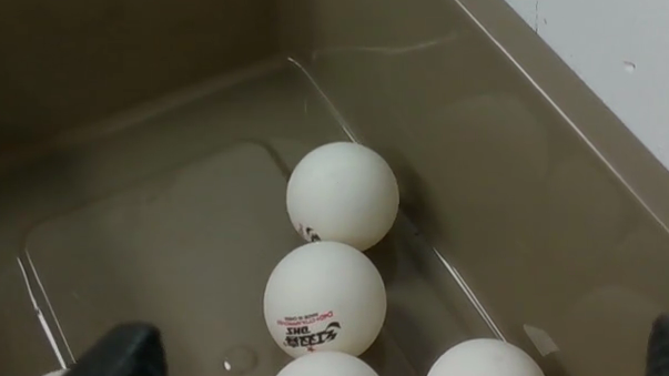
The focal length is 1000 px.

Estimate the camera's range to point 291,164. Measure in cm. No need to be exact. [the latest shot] 40 centimetres.
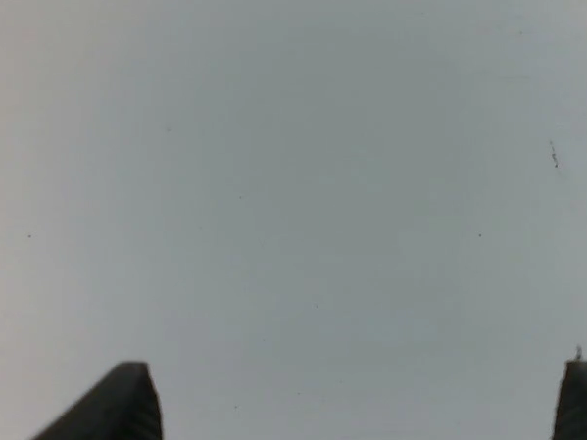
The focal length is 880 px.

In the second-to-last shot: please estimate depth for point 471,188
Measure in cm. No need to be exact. 34 centimetres.
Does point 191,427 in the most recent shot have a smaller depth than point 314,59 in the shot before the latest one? Yes.
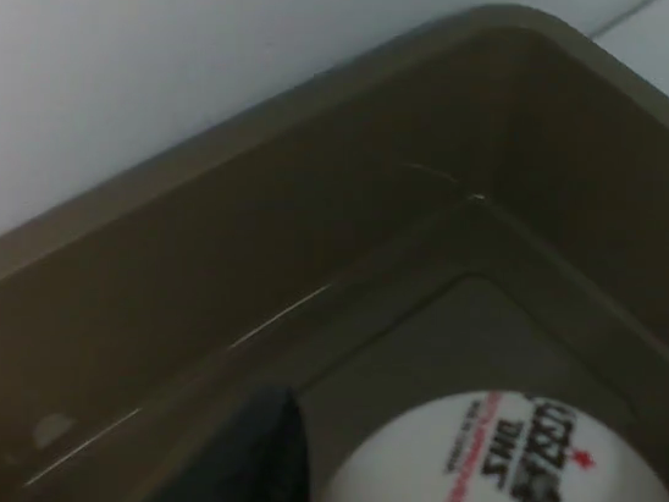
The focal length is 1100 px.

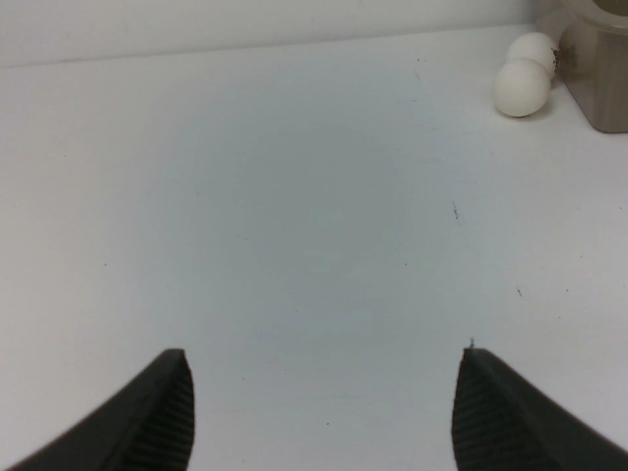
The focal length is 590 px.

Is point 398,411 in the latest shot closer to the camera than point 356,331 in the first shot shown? Yes.
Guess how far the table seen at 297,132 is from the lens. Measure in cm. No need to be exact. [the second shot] 38 centimetres.
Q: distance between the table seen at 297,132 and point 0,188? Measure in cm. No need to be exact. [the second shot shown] 13 centimetres.
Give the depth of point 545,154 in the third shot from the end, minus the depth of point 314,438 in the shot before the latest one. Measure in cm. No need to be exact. -8 centimetres.
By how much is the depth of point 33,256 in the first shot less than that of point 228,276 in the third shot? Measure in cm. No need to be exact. 6 centimetres.
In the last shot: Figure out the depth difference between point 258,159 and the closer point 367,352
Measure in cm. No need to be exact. 13 centimetres.
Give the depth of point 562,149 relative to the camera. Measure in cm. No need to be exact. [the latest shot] 40 centimetres.
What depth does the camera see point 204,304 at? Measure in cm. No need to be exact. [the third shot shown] 43 centimetres.
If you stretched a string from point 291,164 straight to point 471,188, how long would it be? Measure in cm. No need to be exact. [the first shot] 9 centimetres.
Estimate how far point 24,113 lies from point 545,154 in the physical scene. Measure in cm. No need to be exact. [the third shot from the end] 23 centimetres.
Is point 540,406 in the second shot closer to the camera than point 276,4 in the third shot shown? Yes.
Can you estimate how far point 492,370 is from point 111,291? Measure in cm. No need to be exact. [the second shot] 14 centimetres.
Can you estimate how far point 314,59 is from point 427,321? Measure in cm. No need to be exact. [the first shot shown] 13 centimetres.
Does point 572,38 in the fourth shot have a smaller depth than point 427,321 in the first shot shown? No.
